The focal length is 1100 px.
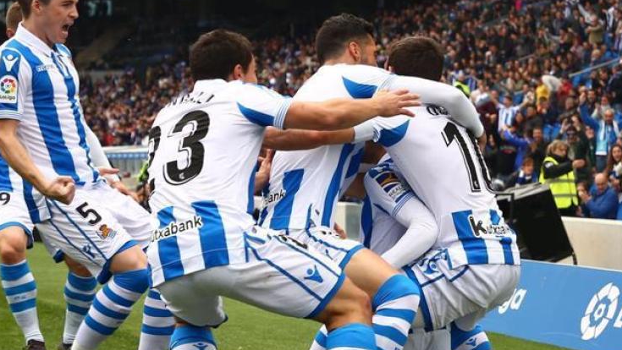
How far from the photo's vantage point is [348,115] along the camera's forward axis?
4308 millimetres

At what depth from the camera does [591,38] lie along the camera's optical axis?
73.1 feet

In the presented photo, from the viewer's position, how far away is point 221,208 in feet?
13.9

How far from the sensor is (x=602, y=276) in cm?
835

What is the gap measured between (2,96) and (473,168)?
257 cm

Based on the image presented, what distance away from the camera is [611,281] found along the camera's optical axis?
821cm

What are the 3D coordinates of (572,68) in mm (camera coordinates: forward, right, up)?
(21674, 5163, 2097)

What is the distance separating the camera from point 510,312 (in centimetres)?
927

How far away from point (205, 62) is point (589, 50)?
18279 millimetres

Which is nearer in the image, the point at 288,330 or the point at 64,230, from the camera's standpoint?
the point at 64,230

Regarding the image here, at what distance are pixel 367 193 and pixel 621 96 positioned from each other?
1379cm

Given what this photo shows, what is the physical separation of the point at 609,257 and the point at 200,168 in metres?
9.00

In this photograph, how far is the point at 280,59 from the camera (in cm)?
3697

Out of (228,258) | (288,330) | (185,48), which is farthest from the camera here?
(185,48)

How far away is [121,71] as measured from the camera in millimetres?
45113

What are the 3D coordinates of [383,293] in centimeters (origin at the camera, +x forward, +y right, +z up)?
(439, 29, -48)

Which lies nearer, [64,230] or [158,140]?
[158,140]

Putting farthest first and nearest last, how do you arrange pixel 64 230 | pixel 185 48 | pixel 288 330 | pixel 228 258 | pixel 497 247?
pixel 185 48 → pixel 288 330 → pixel 64 230 → pixel 497 247 → pixel 228 258

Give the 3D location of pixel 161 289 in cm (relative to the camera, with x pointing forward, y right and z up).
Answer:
(429, -58, -45)

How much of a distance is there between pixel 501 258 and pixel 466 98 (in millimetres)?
760

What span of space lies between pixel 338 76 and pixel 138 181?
1552 centimetres

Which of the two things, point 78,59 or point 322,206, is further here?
point 78,59

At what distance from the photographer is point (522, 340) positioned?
29.0 ft
